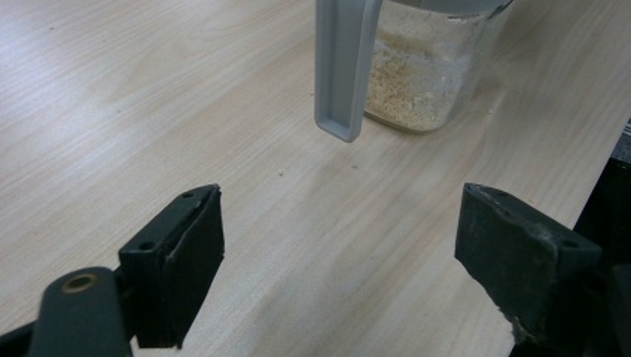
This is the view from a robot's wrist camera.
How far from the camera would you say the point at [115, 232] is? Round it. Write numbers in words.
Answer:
fifteen centimetres
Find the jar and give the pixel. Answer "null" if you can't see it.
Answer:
[421, 70]
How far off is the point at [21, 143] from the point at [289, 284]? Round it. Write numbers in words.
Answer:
eighteen centimetres
